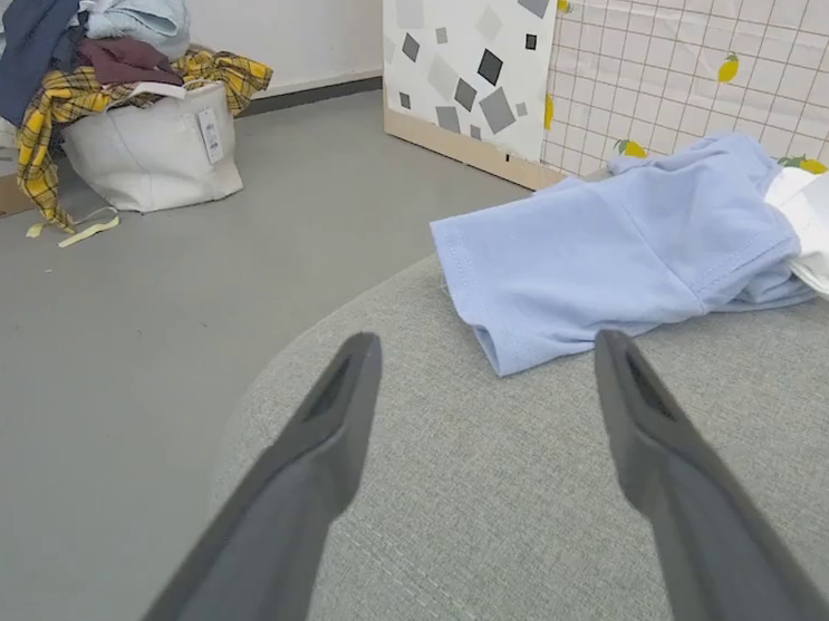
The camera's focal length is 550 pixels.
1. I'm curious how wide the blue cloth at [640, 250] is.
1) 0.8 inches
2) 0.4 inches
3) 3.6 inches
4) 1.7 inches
3
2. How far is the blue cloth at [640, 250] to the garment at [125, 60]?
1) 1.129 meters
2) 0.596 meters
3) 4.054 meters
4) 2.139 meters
1
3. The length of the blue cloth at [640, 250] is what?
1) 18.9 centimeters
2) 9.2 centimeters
1
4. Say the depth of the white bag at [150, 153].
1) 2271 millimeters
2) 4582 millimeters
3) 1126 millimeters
3
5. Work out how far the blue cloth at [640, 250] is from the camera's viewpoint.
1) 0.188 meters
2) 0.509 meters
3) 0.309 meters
3
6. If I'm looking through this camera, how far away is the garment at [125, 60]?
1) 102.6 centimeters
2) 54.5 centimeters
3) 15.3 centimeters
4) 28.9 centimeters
1
